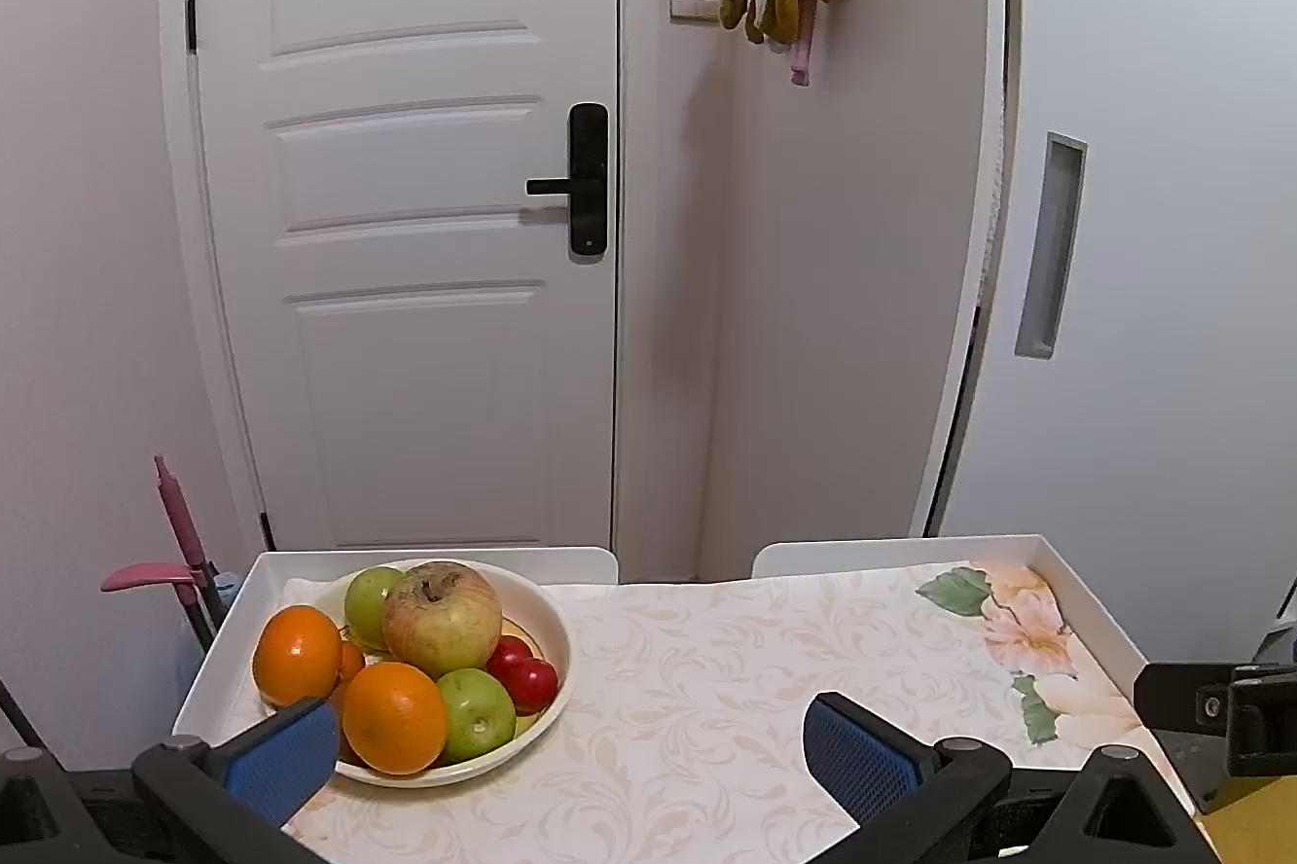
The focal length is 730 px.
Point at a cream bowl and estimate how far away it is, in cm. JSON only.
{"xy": [546, 612], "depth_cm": 48.7}
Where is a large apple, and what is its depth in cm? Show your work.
Position in the image: (442, 619)
Opposite edges: (389, 591), (496, 643)
Size in pixels = sqrt((496 - 389)**2 + (643 - 591)**2) = 119 px
Real size ~ 7.0 cm
Depth = focal length * real size / size in pixels = 730 * 7.0 / 119 = 42.9 cm
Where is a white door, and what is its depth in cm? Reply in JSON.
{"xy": [423, 252], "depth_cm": 122.4}
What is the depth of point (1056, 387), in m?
0.55
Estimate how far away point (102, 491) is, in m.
0.96
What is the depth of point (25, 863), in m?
0.06
